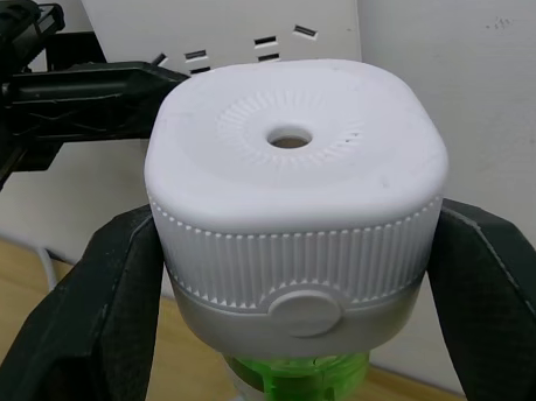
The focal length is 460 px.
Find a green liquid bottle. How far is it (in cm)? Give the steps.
Location: (299, 394)
Edges: (237, 388), (358, 385)
Span in pixels = sqrt((358 - 237)**2 + (388 - 385)**2) = 121 px
True span ~ 3.1 cm
Depth = focal length * true span / span in pixels = 460 * 3.1 / 121 = 11.8 cm
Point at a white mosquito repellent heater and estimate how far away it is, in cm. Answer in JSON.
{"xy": [292, 177], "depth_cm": 7.8}
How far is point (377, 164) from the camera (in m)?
0.080
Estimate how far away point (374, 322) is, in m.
0.086
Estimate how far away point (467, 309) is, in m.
0.078
